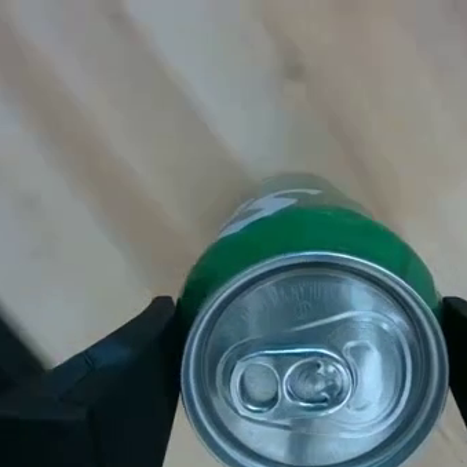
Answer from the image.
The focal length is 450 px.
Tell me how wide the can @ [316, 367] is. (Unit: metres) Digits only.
0.063
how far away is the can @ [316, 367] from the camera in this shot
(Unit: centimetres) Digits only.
9.2
